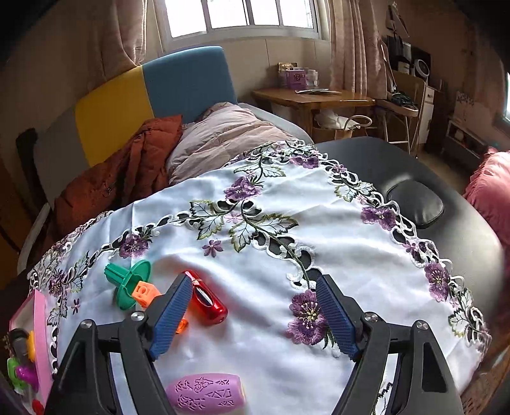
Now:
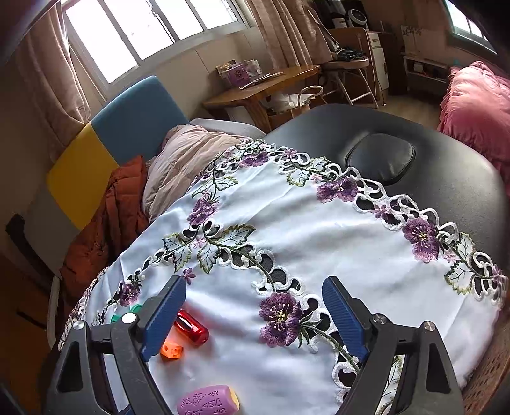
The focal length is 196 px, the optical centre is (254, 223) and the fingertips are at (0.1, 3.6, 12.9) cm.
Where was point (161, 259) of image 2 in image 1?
[184, 221]
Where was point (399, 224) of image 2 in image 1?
[423, 263]
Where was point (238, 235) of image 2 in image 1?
[279, 225]
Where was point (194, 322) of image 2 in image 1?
[215, 298]
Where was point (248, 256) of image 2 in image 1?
[287, 248]
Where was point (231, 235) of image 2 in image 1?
[271, 222]
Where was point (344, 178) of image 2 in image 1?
[386, 208]
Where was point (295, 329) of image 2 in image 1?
[323, 330]
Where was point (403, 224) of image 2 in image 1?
[425, 264]
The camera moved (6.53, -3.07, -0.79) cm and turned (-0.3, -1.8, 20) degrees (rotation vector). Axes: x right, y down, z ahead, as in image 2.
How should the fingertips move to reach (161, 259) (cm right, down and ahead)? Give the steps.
In image 1: (184, 221)
Lens distortion: too large to triangulate
Estimated depth ~ 30.5 cm
Right of the camera ~ -15.9 cm
Down from the camera ~ 6.2 cm
Offset = (right, down, depth) - fingertips = (-15.9, 6.2, 30.5) - (0.1, 3.6, 12.9) = (-16.0, 2.6, 17.6) cm
Between the fingers? no
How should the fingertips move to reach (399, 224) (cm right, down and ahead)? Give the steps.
In image 1: (423, 263)
Lens distortion: too large to triangulate
Estimated depth ~ 18.8 cm
Right of the camera ~ 17.5 cm
Down from the camera ~ 0.2 cm
Offset = (right, down, depth) - fingertips = (17.5, 0.2, 18.8) - (0.1, 3.6, 12.9) = (17.4, -3.4, 5.9) cm
Between the fingers? no
